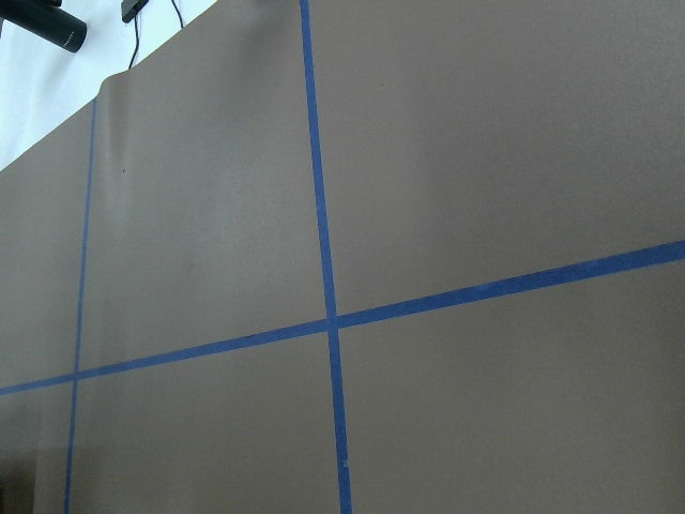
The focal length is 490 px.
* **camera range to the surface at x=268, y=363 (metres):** 0.425
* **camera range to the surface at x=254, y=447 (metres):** 0.417
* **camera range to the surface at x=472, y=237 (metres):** 0.336
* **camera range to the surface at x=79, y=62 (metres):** 1.034
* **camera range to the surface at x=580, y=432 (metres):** 0.276
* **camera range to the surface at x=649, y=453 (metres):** 0.256
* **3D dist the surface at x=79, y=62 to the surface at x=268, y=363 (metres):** 0.926
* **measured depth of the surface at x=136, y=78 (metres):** 0.656
